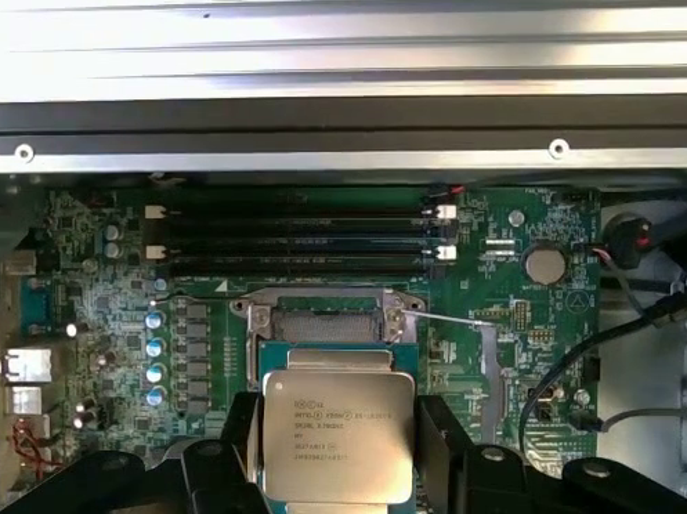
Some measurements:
Sweeping sideways from the photo's centre, which direction gets you to the motherboard @ 191,296 before you hit the edge, left or right?
=> Left
To spot the motherboard @ 191,296 near the beginning of an edge-to-edge sweep of the photo, should the sweep begin at the left or right edge?
=> Left
